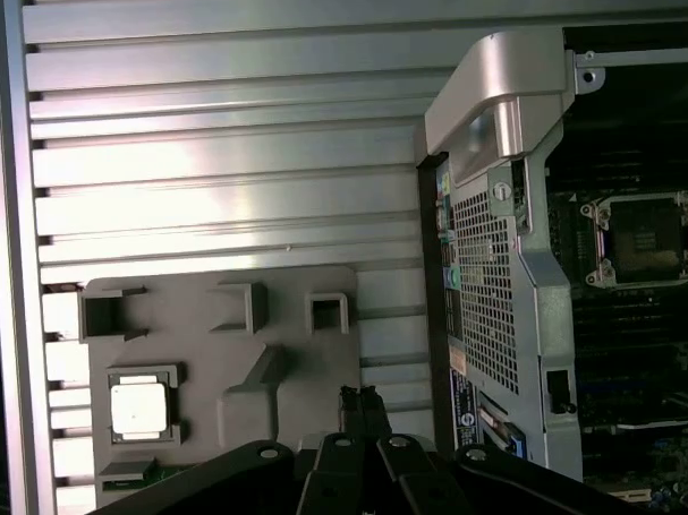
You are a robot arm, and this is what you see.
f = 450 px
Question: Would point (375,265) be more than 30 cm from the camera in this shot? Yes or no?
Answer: yes

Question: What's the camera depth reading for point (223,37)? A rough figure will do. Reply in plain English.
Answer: Point (223,37) sits about 37 cm away.

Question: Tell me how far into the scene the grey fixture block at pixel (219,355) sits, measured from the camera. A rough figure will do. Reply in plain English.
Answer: The grey fixture block at pixel (219,355) sits about 36 cm away.

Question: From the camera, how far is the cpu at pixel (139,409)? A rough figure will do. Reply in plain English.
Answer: Approximately 34 cm.

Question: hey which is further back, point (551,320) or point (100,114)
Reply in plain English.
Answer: Point (100,114) sits farther back.

